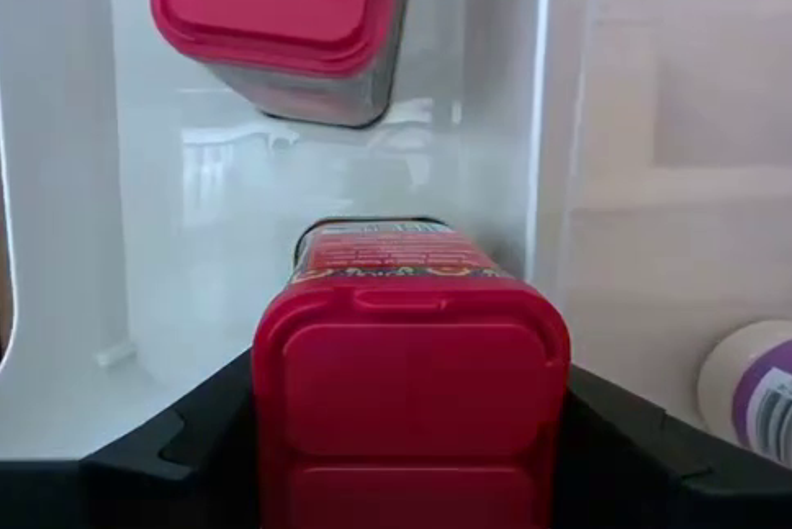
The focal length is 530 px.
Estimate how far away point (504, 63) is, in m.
0.183
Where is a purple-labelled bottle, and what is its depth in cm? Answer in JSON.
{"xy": [786, 403], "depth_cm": 15.1}
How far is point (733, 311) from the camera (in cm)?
18.5
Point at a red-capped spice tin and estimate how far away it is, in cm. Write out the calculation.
Location: (409, 384)
Edge pixels: (254, 391), (565, 391)
Span in pixels = 565 - 254 = 311 px
True span ≈ 4.5 cm
Depth = focal length × true span / span in pixels = 530 × 4.5 / 311 = 7.7 cm
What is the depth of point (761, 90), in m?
0.174
